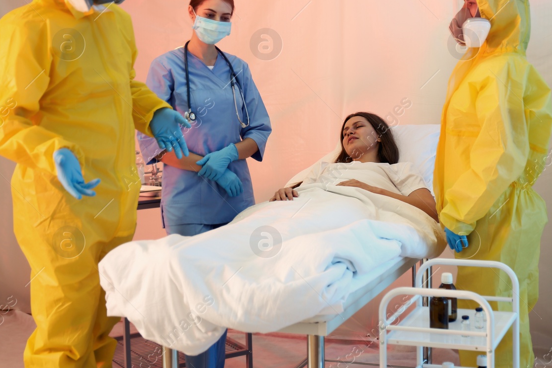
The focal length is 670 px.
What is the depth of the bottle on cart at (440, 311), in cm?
197.6
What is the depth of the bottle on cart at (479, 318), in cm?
195.6
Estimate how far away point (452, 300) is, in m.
2.012
